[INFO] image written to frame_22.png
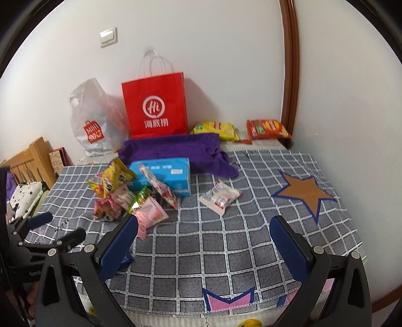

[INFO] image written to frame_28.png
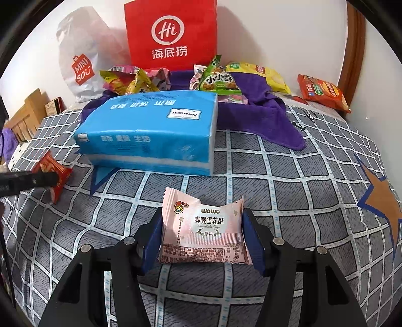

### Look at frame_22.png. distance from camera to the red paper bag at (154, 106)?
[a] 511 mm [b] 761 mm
[a]

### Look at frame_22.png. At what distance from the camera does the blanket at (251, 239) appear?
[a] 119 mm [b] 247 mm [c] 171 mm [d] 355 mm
[b]

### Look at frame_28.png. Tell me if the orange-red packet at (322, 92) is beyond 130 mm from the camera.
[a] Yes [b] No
[a]

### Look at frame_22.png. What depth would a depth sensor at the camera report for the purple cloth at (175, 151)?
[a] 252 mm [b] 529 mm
[b]

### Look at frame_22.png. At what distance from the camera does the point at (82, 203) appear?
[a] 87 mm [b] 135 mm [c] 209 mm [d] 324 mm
[d]

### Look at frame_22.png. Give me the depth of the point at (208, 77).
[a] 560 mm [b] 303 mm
[a]

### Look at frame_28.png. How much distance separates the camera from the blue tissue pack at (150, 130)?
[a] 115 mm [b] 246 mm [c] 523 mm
[a]

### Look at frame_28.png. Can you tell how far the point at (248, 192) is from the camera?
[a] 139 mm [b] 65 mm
[a]

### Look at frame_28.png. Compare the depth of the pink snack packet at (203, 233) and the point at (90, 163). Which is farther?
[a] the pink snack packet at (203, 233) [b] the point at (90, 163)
[b]

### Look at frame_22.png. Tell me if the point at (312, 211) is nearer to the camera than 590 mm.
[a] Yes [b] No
[a]

